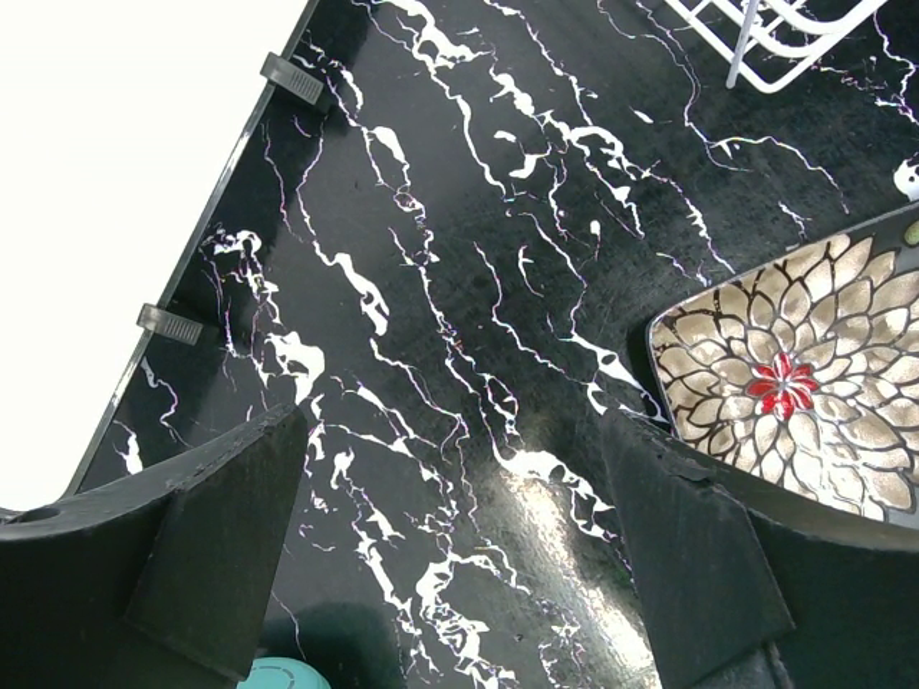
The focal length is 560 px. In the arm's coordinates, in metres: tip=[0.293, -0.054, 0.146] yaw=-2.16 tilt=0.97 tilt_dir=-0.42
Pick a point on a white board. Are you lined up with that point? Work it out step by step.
White board: at (101, 172)
Going straight down, the gripper lands at: (523, 412)
Gap right in the image ≈ -0.205 m
Gap up in the image ≈ 0.117 m
Image right, in the arm's axes = (cos(yaw), sin(yaw)) = (cos(-2.16), sin(-2.16)) = (-0.556, -0.831)
Image up, in the arm's axes = (-sin(yaw), cos(yaw)) = (0.831, -0.556)
Move = gap right * image right + gap up * image up = -0.205 * (-0.556, -0.831) + 0.117 * (0.831, -0.556) = (0.211, 0.105) m
Target = tip + move = (0.293, -0.054) + (0.211, 0.105) = (0.504, 0.051) m
Length of the move = sqrt(0.211^2 + 0.105^2) = 0.236 m
Lined up (within 0.02 m)? 0.236 >= 0.02, so no
